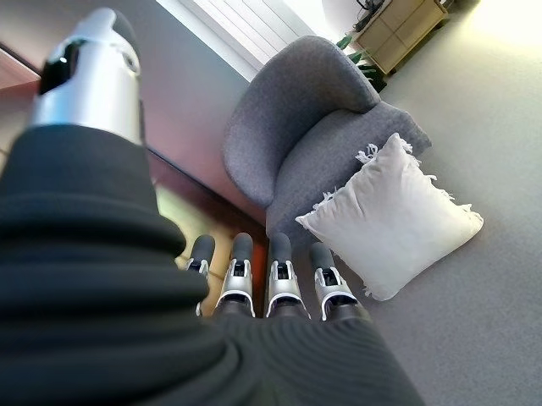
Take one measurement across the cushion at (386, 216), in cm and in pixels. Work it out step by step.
Physical size: about 34.4 cm
Endpoints: (351, 178), (431, 264)
Apparent size = sqrt((431 - 351)^2 + (264 - 178)^2) = 117 px
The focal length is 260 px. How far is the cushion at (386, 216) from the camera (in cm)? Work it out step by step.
Distance = focal length * physical size / apparent size = 260 * 34.4 / 117 = 76.4 cm
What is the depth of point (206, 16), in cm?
182.5
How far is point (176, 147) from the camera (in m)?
1.786
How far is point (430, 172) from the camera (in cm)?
110.3
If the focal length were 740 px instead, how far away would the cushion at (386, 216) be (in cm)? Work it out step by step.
Distance = focal length * physical size / apparent size = 740 * 34.4 / 117 = 217.6 cm
